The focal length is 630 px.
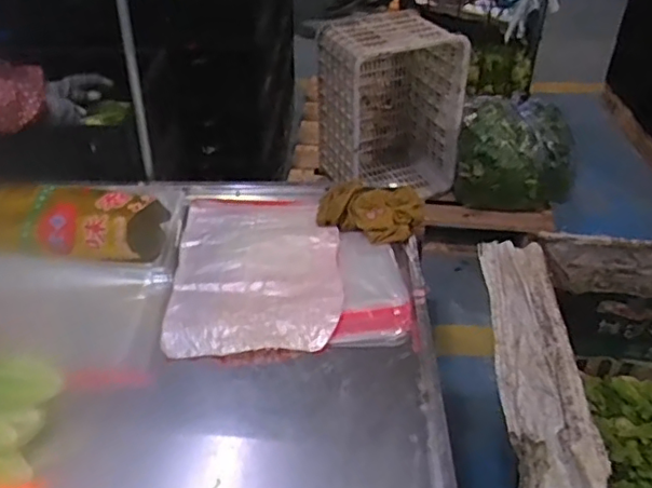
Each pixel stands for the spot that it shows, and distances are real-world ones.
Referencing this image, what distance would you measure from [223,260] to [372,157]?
1.266 m

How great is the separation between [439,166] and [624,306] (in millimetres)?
923

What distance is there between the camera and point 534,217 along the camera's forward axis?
2.035 meters

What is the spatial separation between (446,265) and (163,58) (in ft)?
3.752

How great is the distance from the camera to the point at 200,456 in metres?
0.814

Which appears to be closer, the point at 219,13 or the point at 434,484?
the point at 434,484

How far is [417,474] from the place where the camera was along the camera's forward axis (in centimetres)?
79.3

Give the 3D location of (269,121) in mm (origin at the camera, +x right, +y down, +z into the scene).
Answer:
(-186, -402, 2057)

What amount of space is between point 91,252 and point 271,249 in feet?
0.967

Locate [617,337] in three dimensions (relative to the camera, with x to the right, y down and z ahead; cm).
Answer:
(67.8, 21.7, 145.5)

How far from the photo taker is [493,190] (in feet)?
6.727

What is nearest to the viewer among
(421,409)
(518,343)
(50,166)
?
(421,409)

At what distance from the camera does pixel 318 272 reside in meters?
1.051

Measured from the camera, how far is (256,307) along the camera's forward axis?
0.978 metres

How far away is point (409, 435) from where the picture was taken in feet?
2.750

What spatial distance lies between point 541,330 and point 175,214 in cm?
71.2

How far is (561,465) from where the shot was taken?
3.108 ft

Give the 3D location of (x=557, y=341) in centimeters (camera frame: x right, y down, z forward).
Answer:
(40.4, 17.0, 109.4)

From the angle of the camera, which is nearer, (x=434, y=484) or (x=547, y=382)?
(x=434, y=484)

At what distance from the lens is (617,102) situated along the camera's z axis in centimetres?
250.5

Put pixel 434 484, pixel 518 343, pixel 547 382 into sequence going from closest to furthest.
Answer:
pixel 434 484, pixel 547 382, pixel 518 343

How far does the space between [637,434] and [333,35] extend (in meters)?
1.355

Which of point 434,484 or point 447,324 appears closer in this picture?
point 434,484
